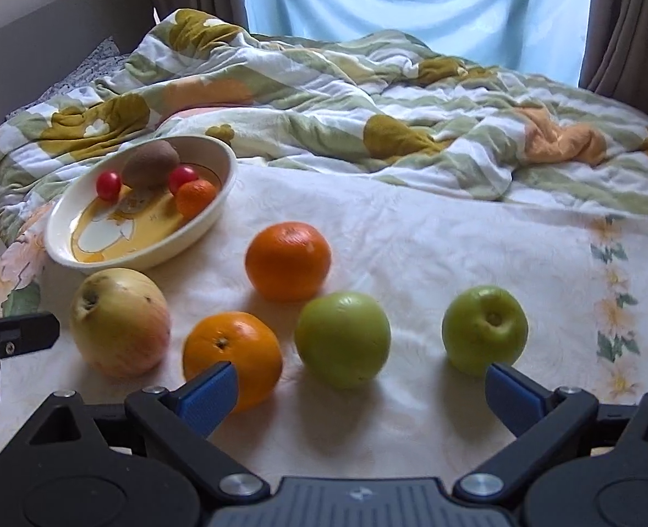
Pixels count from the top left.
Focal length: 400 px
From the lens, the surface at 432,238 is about 12.0 inches away.
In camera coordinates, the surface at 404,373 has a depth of 9.0 inches.
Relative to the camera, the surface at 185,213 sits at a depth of 12.7 inches.
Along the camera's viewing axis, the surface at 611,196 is 23.8 inches out.
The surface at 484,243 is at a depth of 11.7 inches.
